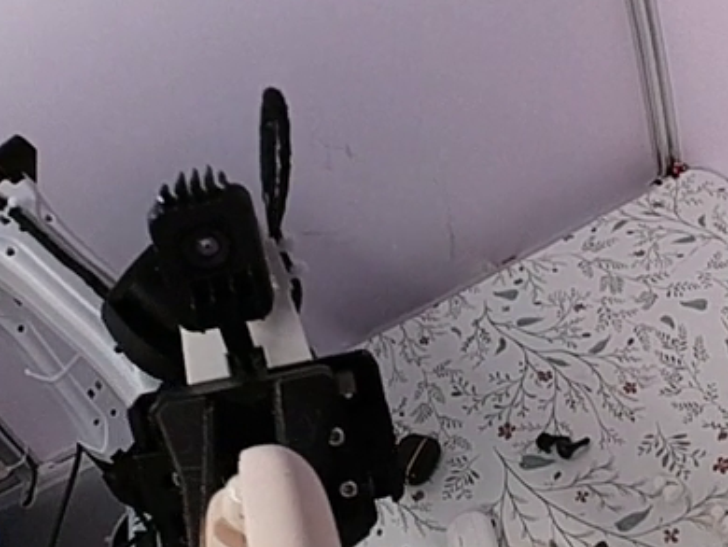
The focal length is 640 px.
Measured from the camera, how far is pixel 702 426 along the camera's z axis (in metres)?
0.499

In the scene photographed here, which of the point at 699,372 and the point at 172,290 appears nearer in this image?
the point at 172,290

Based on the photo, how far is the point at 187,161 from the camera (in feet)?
2.280

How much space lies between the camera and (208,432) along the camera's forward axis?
202 mm

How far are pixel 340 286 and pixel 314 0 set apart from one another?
14.13 inches

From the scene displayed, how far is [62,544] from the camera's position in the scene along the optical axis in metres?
0.659

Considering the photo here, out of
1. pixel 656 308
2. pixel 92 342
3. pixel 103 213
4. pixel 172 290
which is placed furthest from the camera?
pixel 103 213

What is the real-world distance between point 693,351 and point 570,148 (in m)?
0.368

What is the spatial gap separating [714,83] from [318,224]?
0.542 m

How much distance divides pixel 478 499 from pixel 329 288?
14.53 inches

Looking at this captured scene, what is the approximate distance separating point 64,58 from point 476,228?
557mm

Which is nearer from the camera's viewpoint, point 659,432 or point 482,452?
point 659,432

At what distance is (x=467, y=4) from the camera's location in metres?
0.705

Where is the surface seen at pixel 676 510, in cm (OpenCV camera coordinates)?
(25.0, 19.2, 44.7)

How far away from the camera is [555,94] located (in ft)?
2.595

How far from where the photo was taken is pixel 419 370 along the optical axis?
704 mm

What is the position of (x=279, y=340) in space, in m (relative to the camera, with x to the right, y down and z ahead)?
(-0.034, 0.027, 0.251)

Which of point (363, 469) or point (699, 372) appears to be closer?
point (363, 469)

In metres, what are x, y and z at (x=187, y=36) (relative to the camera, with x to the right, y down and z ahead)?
(-0.191, -0.253, 0.636)

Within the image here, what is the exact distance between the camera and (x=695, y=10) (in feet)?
2.219

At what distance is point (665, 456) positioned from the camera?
1.619 ft

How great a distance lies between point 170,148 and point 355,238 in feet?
0.837

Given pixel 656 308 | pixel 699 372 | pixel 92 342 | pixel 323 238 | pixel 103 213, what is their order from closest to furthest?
pixel 92 342
pixel 699 372
pixel 656 308
pixel 103 213
pixel 323 238
